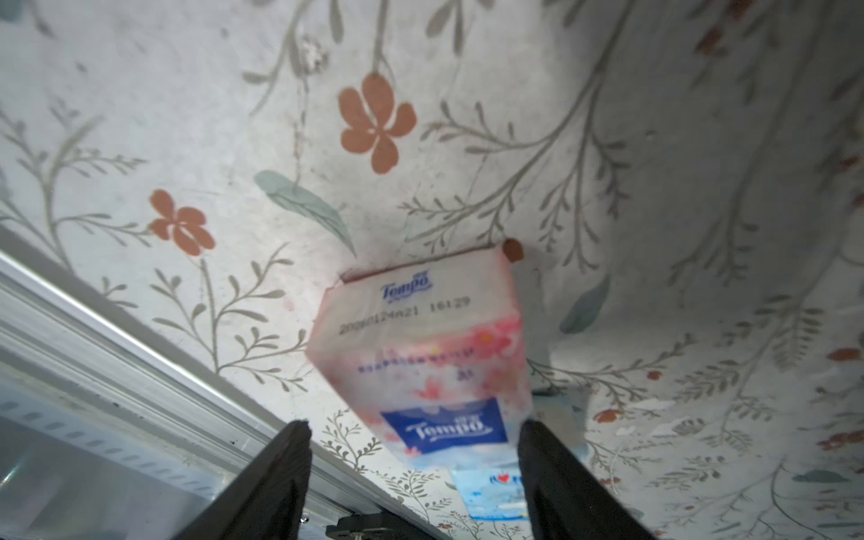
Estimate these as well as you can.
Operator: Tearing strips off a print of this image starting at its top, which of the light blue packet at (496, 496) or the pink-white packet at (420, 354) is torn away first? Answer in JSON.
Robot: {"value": "the pink-white packet"}
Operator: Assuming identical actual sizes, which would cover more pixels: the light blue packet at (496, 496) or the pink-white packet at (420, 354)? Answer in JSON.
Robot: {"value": "the pink-white packet"}
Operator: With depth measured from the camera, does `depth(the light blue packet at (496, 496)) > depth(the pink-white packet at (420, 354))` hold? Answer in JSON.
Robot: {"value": "yes"}
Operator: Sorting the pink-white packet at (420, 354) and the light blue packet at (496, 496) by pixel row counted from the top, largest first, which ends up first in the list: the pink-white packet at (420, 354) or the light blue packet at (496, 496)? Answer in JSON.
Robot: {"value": "the light blue packet"}
